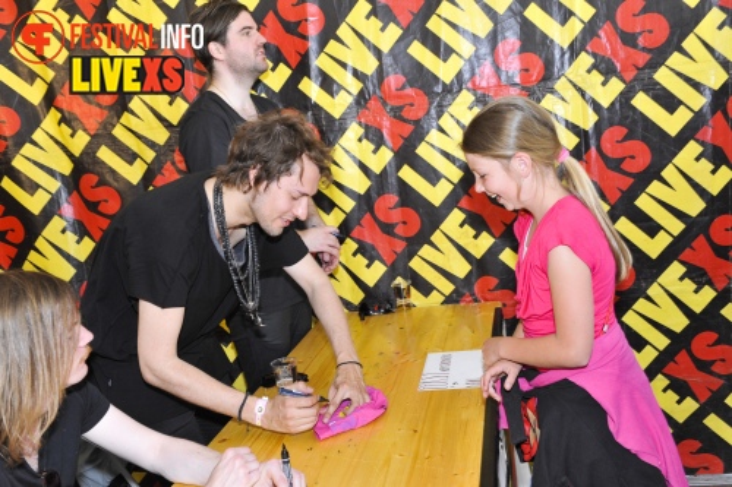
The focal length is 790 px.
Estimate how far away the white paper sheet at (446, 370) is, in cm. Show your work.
Edge pixels: (421, 372), (482, 369)
Physical size: about 17.3 cm
Apparent size = sqrt((482 - 421)^2 + (372 - 369)^2) = 61 px
Depth = focal length * physical size / apparent size = 790 * 17.3 / 61 = 224.0 cm
